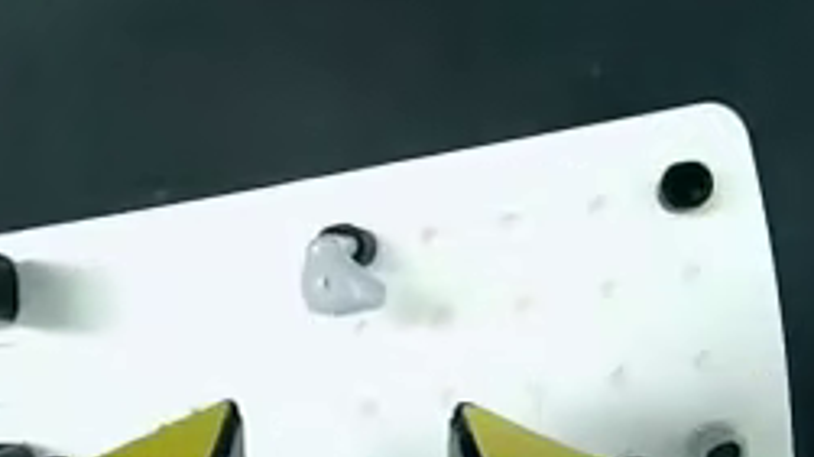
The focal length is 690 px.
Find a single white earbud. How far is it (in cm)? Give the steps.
Pixel: (342, 277)
Edge pixels: (332, 229), (348, 312)
Size in the image = sqrt((348 - 332)^2 + (312 - 229)^2) = 85 px
True size ≈ 1.7 cm
Distance from the camera = focal length * true size / size in the image = 690 * 1.7 / 85 = 13.8 cm
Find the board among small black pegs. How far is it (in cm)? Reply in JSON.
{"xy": [685, 186], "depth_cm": 13.8}
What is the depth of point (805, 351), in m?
0.133
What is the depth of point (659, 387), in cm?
13.8
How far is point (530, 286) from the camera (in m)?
0.153
